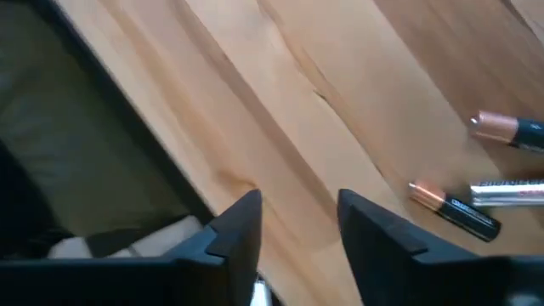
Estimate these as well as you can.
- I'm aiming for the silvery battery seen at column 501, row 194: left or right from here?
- right
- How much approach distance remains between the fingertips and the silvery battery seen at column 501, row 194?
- about 3.0 cm
